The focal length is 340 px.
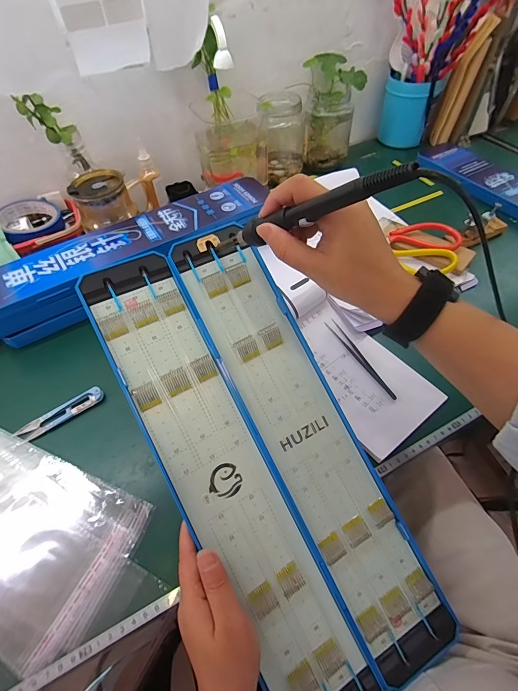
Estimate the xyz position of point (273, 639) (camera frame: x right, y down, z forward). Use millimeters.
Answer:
(12, 250, 291)

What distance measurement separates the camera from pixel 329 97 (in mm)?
636

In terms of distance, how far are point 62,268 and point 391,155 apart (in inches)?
27.57

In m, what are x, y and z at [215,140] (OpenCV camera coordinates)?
(-0.079, -0.372, 0.621)

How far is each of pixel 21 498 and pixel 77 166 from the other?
1.599 feet

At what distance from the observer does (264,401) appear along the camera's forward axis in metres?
0.336

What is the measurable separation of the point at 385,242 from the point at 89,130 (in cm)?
51.9

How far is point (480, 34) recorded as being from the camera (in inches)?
24.71

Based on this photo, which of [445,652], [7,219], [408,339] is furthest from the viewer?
[7,219]

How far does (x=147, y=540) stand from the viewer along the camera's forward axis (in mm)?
318

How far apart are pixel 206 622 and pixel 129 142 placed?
0.657 meters

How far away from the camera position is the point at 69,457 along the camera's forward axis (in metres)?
0.370

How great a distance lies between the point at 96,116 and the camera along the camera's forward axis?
1.737ft

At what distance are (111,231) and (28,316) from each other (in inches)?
6.47

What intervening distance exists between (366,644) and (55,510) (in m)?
0.316

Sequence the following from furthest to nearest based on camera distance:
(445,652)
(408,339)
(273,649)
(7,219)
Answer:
(7,219)
(445,652)
(273,649)
(408,339)

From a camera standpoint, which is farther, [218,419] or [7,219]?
[7,219]

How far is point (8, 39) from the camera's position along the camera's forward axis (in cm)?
33.5

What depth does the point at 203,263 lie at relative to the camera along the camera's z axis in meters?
0.350

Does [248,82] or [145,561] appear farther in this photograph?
[248,82]

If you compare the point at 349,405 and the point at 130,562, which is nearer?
the point at 130,562

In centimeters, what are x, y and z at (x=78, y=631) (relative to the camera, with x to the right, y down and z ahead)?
(-15.0, 23.7, 28.4)

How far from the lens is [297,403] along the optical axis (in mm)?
343
